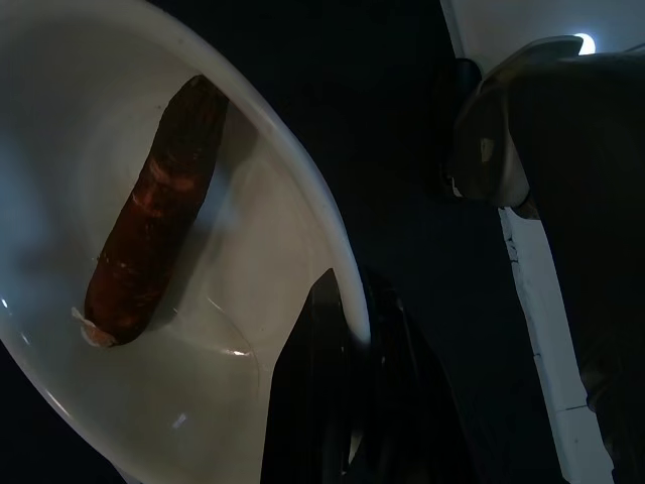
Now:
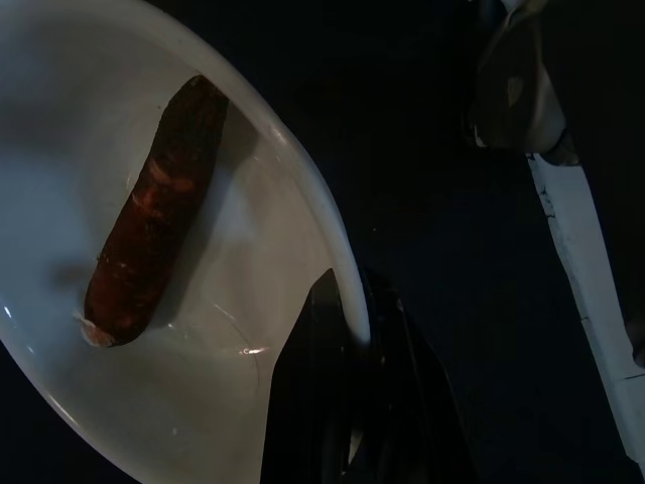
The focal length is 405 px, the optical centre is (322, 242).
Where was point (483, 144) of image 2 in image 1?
[459, 194]
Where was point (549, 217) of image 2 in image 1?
[513, 262]
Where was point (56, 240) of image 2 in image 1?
hidden
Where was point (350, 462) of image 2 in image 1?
on the gripper
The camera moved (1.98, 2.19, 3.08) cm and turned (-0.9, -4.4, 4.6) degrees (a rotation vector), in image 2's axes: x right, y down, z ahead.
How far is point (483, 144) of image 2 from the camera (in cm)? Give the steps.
Match in image 1: (459, 194)
Lens distortion: small
With the camera's turn undone = (459, 194) rotated by (0.9, 4.4, -4.6) degrees = (490, 174)
Shift in y = 174 - 144 = 30 px
Pixels from centre = 174 - 242 = -68 px
Depth = (focal length × move down - pixels from centre × move ahead) / shift = (405 × 2.19 - (-68) × 3.08) / 30 = (886.95 - (-209.44)) / 30 = 1096.39 / 30 = 36.5 cm
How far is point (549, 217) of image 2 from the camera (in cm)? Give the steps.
Match in image 1: (513, 262)
Lens distortion: small
With the camera's turn undone = (513, 262) rotated by (0.9, 4.4, -4.6) degrees = (553, 239)
Shift in y = 239 - 217 = 22 px
Pixels from centre = 239 - 242 = -3 px
Depth = (focal length × move down - pixels from centre × move ahead) / shift = (405 × 2.19 - (-3) × 3.08) / 22 = (886.95 - (-9.24)) / 22 = 896.19 / 22 = 40.7 cm
